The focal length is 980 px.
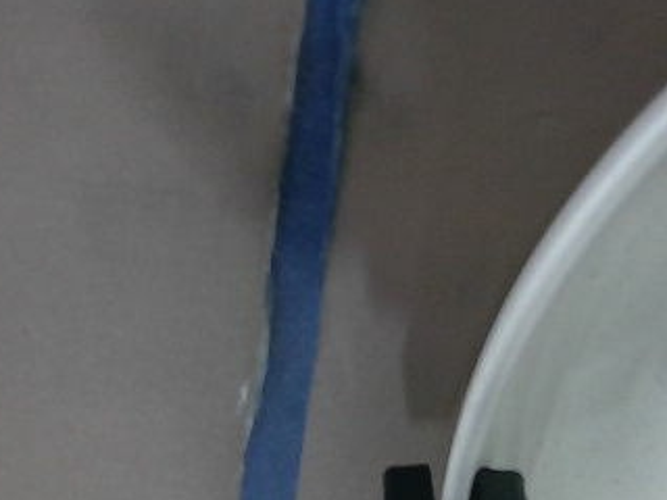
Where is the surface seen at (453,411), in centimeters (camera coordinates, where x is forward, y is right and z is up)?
(16.7, 2.1, -2.8)

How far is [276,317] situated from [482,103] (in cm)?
4.7

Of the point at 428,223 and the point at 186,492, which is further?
the point at 186,492

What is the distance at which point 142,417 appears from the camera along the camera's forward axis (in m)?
0.166

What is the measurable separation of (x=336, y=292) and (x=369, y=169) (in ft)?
0.073

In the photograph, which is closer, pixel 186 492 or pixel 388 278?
pixel 388 278

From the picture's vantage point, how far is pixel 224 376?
16.1cm

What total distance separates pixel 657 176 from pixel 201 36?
6.4 centimetres

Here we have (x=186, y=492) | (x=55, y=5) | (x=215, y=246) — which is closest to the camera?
(x=55, y=5)

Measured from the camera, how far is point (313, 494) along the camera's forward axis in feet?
0.583

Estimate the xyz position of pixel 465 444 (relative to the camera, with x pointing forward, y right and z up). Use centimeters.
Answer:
(14.0, 1.9, -2.8)

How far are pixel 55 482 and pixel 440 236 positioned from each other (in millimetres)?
83

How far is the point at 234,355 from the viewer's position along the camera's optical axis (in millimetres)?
159

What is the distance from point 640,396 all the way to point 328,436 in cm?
5.3

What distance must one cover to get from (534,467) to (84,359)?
0.076 meters

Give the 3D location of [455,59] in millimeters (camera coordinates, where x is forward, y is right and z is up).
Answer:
(131, 16, 26)

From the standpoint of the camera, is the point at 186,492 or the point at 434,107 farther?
the point at 186,492

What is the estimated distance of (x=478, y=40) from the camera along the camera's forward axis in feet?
0.426

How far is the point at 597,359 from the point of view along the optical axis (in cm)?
14.9

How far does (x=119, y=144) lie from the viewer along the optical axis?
0.138m

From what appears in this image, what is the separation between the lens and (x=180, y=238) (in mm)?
146

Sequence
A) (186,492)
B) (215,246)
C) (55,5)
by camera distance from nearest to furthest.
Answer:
(55,5) < (215,246) < (186,492)

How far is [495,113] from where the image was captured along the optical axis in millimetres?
136
